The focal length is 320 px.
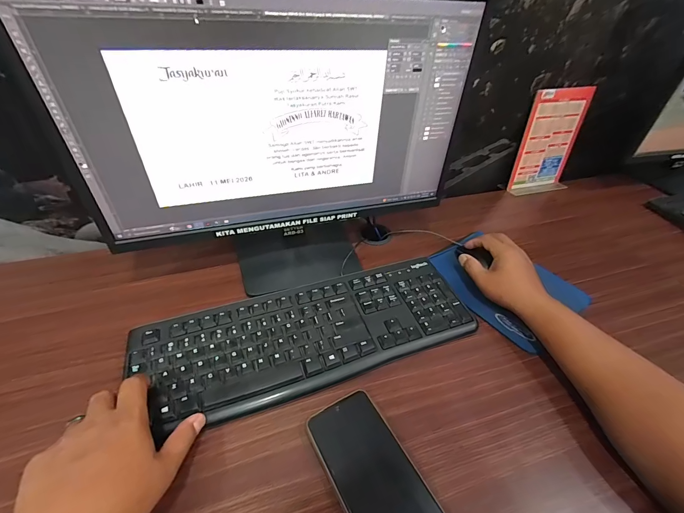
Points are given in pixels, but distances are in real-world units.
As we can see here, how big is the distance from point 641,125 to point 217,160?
87.8 cm

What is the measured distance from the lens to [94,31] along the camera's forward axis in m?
0.291

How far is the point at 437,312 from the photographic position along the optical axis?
44.8 cm

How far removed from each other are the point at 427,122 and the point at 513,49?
27.8cm

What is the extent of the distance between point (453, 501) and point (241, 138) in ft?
1.475

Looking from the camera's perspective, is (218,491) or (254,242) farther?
(254,242)

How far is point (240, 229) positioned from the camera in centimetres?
46.7

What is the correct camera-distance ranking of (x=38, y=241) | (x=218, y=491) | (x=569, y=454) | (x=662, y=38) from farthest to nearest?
(x=662, y=38) > (x=38, y=241) > (x=569, y=454) > (x=218, y=491)

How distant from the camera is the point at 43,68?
0.971 feet

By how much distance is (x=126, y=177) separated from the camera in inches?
14.77

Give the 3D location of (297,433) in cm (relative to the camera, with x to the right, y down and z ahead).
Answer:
(-4.7, 18.6, 33.6)

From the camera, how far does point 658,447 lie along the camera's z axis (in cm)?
30.1

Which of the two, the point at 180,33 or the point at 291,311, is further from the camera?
the point at 291,311

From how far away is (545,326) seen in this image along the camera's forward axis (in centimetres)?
40.2

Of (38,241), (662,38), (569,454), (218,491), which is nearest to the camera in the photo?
(218,491)

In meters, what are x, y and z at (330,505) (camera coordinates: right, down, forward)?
(-0.011, 0.230, 0.296)

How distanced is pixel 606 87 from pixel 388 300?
0.751 meters

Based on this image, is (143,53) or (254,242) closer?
(143,53)

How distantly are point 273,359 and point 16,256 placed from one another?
49.7cm

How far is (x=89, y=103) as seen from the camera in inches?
12.69

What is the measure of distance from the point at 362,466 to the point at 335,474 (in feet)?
0.088

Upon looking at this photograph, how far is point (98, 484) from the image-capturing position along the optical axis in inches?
8.99

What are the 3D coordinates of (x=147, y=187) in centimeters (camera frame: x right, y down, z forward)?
(-23.8, -8.5, 39.2)
